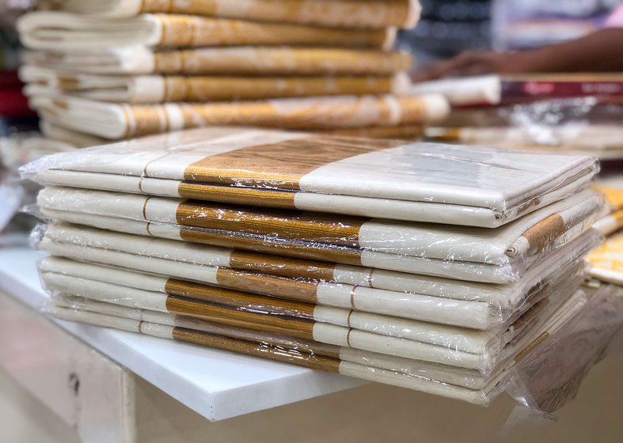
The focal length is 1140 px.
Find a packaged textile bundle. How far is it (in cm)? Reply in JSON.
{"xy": [332, 259], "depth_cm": 74.1}
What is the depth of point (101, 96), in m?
1.035
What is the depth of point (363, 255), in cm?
73.1
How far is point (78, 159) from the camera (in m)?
0.832
